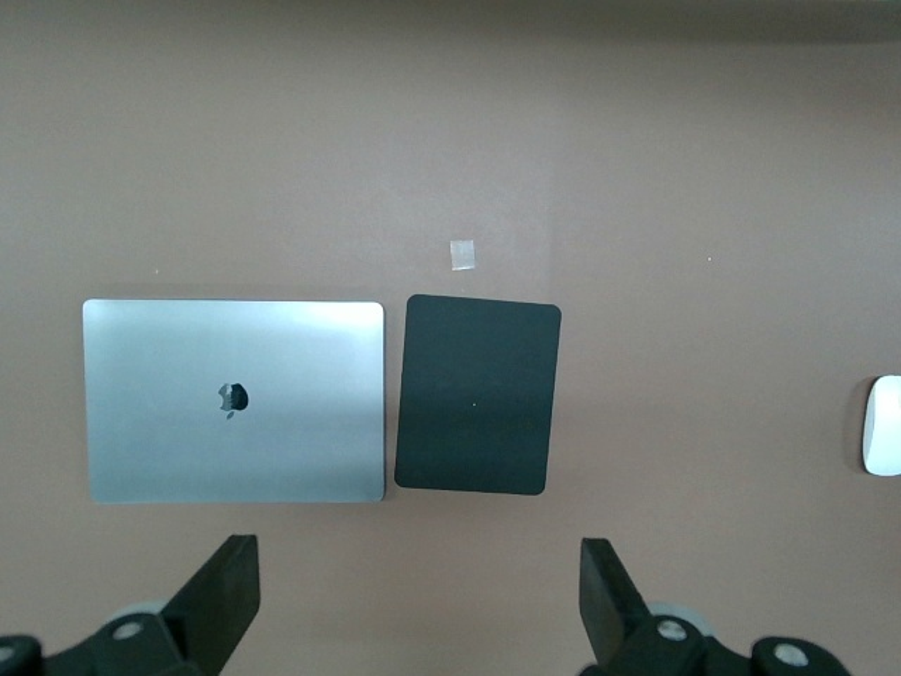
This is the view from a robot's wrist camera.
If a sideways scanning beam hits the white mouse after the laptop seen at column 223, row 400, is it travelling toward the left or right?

Right

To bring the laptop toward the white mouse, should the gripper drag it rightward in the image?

Yes

